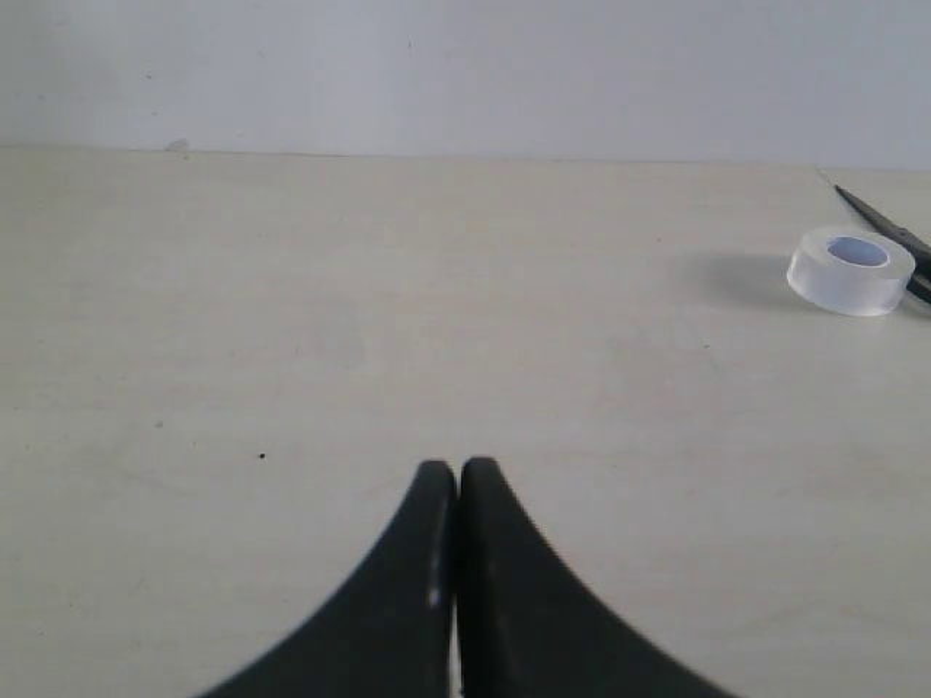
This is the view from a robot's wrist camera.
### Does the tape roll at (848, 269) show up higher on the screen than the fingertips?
Yes.

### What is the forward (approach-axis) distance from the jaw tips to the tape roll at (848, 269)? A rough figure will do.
14 in.

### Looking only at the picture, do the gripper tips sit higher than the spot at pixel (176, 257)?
No.

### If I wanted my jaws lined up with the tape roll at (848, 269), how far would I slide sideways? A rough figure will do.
10 in right.

